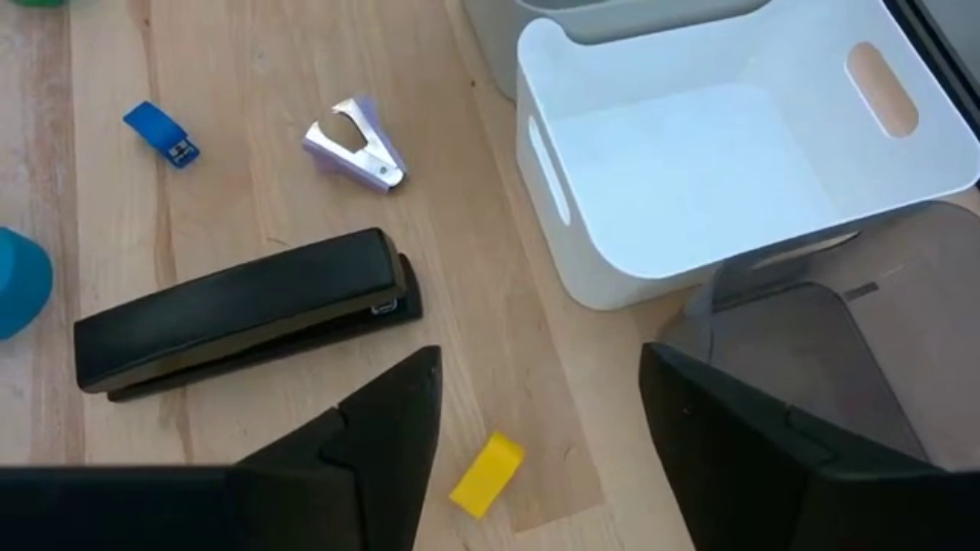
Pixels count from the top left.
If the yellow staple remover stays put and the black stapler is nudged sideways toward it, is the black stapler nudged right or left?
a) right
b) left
a) right

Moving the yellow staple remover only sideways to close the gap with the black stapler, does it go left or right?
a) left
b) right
a) left

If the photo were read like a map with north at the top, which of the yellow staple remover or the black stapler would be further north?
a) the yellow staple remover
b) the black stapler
b) the black stapler

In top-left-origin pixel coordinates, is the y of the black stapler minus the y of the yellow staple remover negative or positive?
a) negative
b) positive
a) negative

